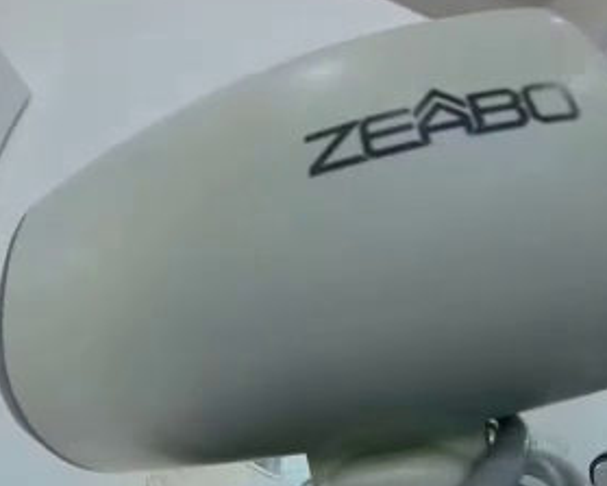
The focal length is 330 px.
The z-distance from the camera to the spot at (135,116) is 87.3 centimetres.
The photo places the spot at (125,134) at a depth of 85.0 centimetres.
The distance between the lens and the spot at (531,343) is 5.0 centimetres.
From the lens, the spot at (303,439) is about 7.0 centimetres away.
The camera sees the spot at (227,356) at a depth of 6.7 centimetres.
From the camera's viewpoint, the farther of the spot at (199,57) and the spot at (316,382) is the spot at (199,57).
